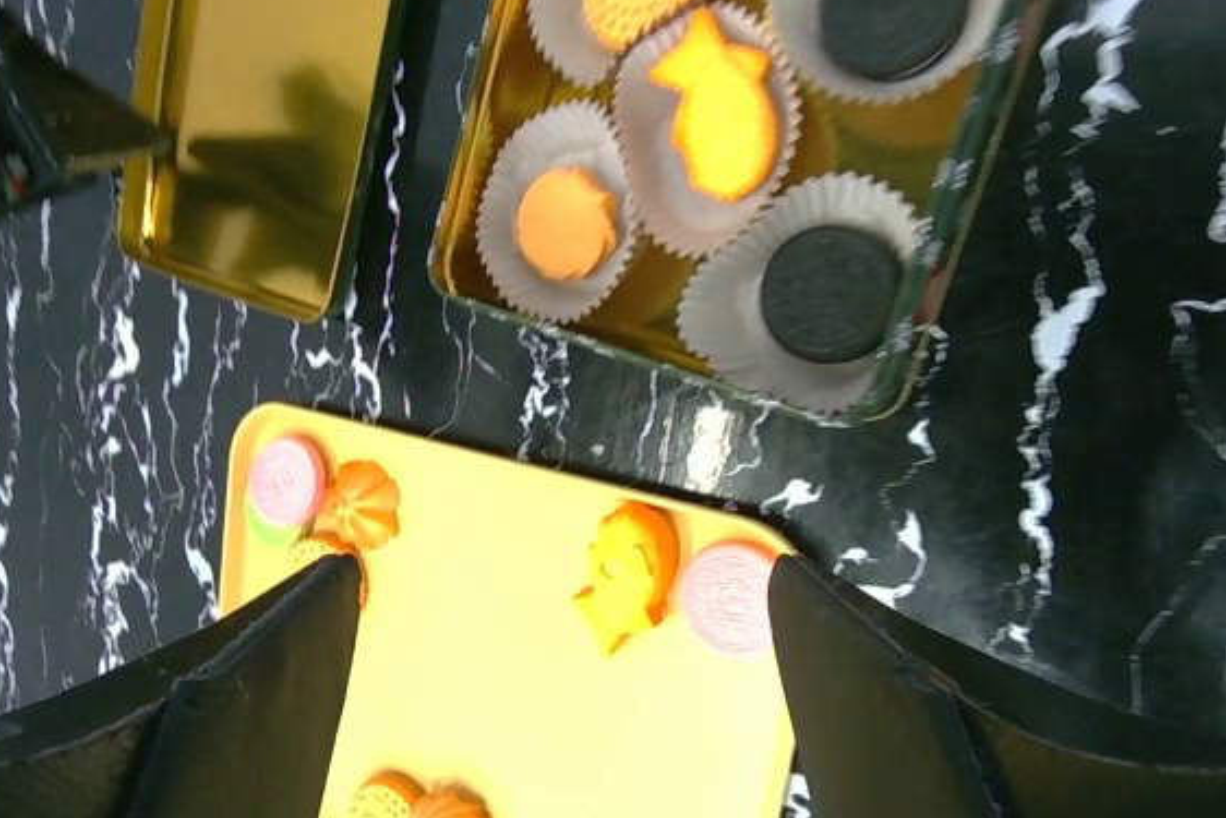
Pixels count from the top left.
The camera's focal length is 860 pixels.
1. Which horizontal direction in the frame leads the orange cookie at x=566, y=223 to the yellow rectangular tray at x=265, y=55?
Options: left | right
left
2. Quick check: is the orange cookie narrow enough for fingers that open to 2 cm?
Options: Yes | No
No
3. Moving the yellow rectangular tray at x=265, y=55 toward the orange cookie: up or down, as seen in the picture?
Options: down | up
down
